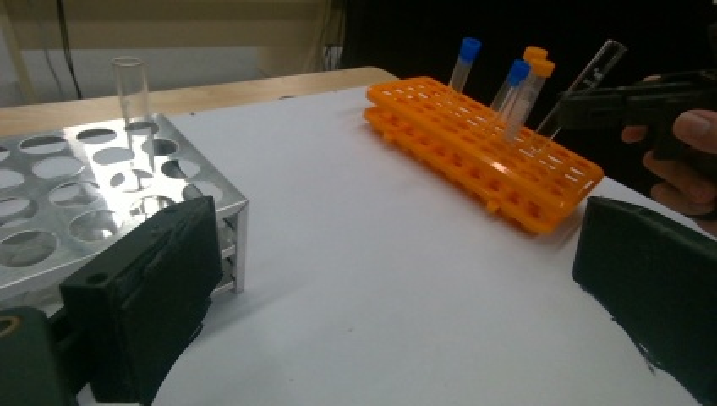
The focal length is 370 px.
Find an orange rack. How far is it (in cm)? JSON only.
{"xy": [531, 180], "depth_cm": 32.7}
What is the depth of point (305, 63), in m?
1.882
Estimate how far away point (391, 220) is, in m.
0.317
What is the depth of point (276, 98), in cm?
49.7
